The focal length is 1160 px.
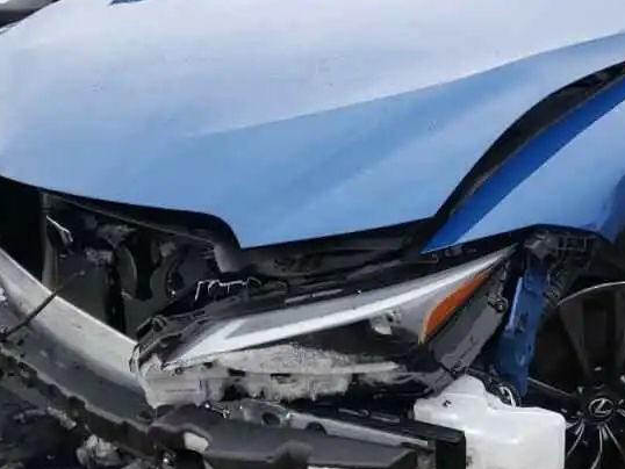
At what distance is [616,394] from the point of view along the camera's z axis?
243cm

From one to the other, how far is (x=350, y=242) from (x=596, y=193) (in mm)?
514

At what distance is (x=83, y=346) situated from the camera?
2440 mm

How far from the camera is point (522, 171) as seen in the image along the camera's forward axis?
222cm

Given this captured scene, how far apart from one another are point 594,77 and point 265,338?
951 millimetres

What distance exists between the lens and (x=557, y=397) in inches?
92.8

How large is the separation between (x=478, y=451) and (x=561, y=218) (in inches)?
18.2

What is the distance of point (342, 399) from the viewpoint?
2.10 m

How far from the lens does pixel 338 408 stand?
82.5 inches

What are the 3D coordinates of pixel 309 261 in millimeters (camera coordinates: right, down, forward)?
(-3, 49, 2165)

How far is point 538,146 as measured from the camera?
2.29 meters

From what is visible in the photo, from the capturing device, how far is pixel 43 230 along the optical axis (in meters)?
2.66

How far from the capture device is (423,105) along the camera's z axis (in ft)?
7.46

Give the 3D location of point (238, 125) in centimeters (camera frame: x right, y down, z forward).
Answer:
(-14, -21, 227)

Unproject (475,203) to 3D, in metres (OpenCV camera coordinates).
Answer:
(0.30, -0.06, 2.15)
